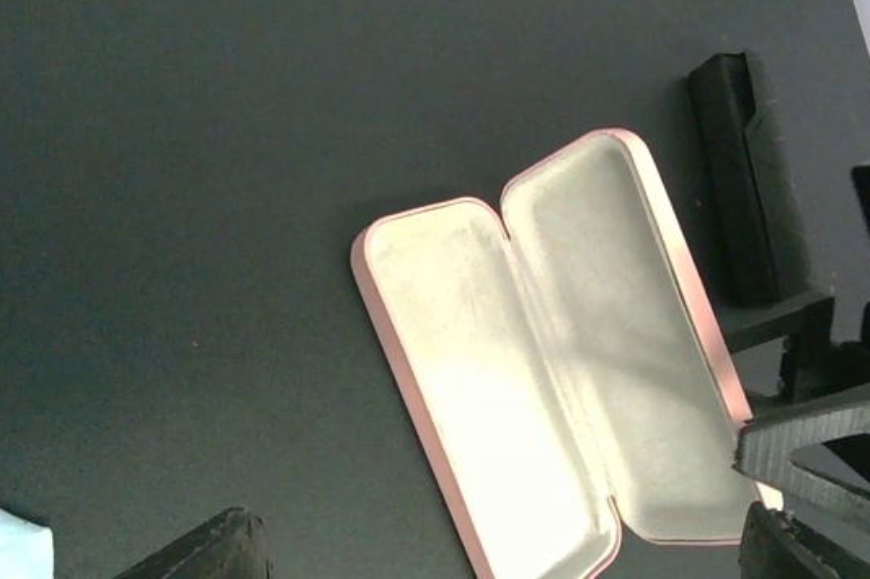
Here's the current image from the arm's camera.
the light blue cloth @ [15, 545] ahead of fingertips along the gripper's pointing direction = 2 in
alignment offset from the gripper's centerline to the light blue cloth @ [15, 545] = left: 5 in / down: 2 in
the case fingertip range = 8 in
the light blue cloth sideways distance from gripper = left: 5 in
